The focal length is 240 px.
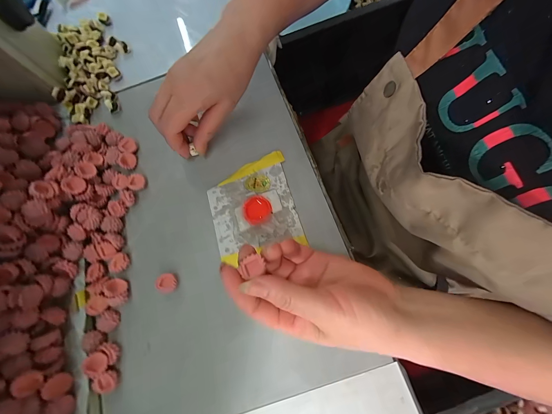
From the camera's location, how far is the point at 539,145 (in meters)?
0.147

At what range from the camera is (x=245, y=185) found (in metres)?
0.264

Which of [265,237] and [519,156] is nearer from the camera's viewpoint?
[519,156]

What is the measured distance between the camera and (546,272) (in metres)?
0.149

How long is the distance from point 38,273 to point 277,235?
231mm

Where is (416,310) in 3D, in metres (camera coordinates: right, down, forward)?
(0.108, 0.080, 0.181)

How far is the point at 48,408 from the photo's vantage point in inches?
7.69

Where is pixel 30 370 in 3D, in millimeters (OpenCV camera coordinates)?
(-209, 138, 200)

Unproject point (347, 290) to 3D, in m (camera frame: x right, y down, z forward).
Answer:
(0.053, 0.062, 0.174)

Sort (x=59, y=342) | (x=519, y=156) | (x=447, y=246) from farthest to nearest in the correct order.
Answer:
(x=59, y=342), (x=447, y=246), (x=519, y=156)

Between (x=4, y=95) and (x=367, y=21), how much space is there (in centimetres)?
54.4

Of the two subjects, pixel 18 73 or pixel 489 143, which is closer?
pixel 489 143

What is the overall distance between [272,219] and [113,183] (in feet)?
0.641

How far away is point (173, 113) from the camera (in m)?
0.222

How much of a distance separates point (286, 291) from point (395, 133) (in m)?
0.166

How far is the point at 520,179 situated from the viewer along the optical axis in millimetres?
156

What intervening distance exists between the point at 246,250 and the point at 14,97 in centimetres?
35.0

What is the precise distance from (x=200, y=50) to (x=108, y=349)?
0.292m

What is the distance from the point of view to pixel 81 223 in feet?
0.806

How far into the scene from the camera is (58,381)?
207mm

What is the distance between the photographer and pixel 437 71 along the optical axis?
0.181m

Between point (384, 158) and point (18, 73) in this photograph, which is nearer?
point (384, 158)

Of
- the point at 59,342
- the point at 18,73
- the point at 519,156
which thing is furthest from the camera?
the point at 18,73
